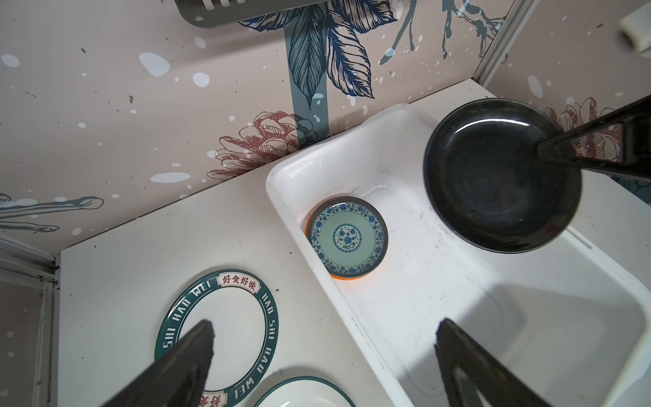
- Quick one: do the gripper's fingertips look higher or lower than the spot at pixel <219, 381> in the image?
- In the image, the gripper's fingertips appear higher than the spot at pixel <219, 381>.
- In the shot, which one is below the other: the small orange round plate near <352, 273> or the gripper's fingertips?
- The gripper's fingertips appear below the small orange round plate near <352, 273> in the shot.
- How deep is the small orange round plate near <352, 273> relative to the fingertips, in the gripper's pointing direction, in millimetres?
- I'd say 238 mm.
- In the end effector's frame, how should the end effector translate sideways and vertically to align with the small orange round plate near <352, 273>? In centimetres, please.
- Go 5.2 cm to the right and 19.9 cm down.
